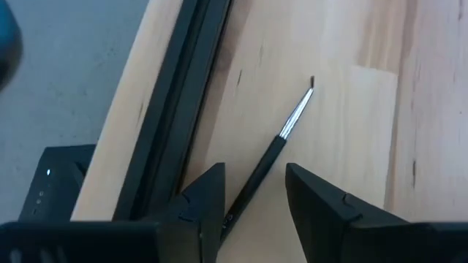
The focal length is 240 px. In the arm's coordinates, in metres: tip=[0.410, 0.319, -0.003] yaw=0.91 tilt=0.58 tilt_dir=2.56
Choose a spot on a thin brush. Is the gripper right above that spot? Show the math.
Thin brush: at (281, 142)
Spot straight below the gripper: (257, 175)
Gap right in the image ~ 0.011 m
Gap up in the image ~ 0.015 m
Image right, in the arm's axes = (cos(yaw), sin(yaw)) = (cos(0.91), sin(0.91)) = (0.614, 0.790)
Image up, in the arm's axes = (-sin(yaw), cos(yaw)) = (-0.790, 0.614)
Move = gap right * image right + gap up * image up = 0.011 * (0.614, 0.790) + 0.015 * (-0.790, 0.614) = (-0.005, 0.018) m
New position = tip + move = (0.410, 0.319) + (-0.005, 0.018) = (0.405, 0.337) m
Distance to move = sqrt((-0.005)**2 + 0.018**2) = 0.019 m
Lined up (within 0.02 m)? 0.019 < 0.02, so yes
